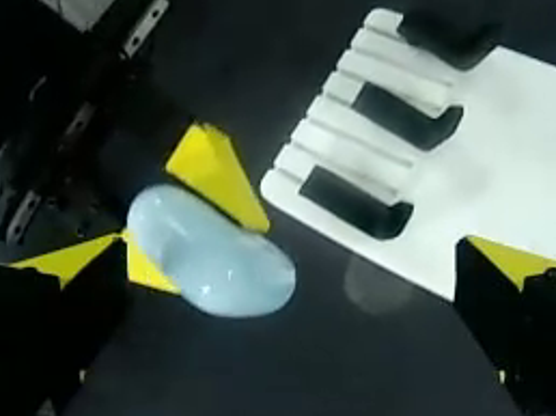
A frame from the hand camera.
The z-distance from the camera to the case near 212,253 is 13 centimeters.
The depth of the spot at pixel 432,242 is 24 centimeters.
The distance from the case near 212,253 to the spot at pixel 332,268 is 15 centimeters.
